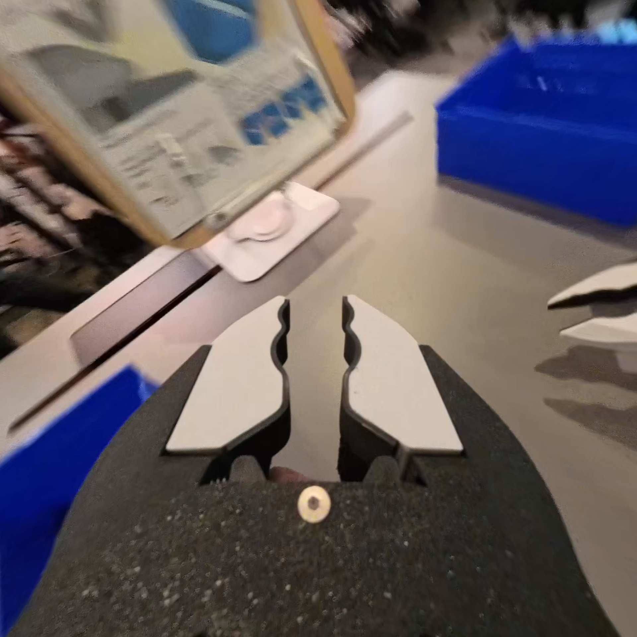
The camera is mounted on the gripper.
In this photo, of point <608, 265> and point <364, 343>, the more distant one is point <608, 265>.
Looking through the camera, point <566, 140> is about 30.1 cm away.
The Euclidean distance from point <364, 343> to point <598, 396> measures 29.8 cm.
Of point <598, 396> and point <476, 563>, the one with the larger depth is point <598, 396>.
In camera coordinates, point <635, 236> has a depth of 32.0 cm.
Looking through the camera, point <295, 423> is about 30.2 cm away.
